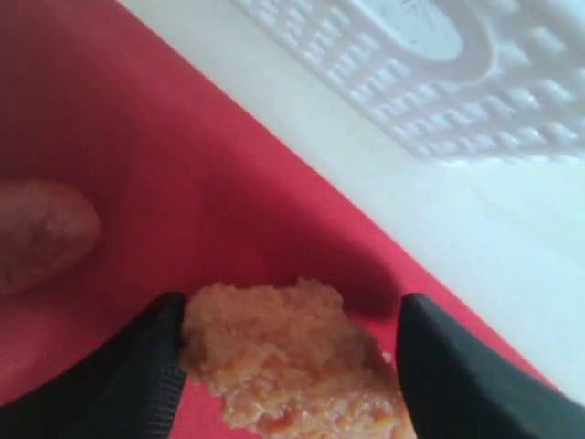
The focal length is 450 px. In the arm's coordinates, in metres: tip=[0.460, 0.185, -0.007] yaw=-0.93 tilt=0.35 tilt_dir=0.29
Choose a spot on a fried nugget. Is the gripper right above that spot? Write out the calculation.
Fried nugget: pixel (283, 351)
Where the gripper would land: (296, 328)
Offset right in the image ≈ -0.005 m
Offset up in the image ≈ -0.001 m
Image right, in the arm's axes = (cos(yaw), sin(yaw)) = (cos(-0.93), sin(-0.93)) = (0.598, -0.802)
Image up, in the arm's axes = (-sin(yaw), cos(yaw)) = (0.802, 0.598)
Move = offset right · image right + offset up · image up = -0.005 · (0.598, -0.802) + (-0.001) · (0.802, 0.598) = (-0.004, 0.003) m
New position = tip + move = (0.460, 0.185) + (-0.004, 0.003) = (0.456, 0.188) m
Distance to move = √((-0.004)² + 0.003²) = 0.005 m
Lined up (within 0.02 m)? 0.005 < 0.02, so yes
